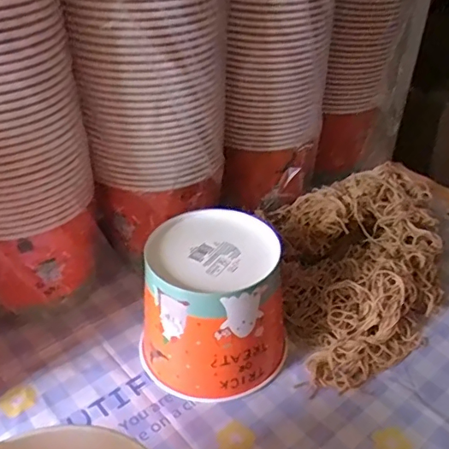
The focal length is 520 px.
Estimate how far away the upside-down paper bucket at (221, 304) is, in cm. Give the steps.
Edge pixels: (212, 207), (212, 401)
True span ≈ 20.3 cm
Span in the image = 401 − 207 = 194 px
Distance from the camera = focal length × true span ÷ span in the image = 520 × 20.3 ÷ 194 = 54.4 cm
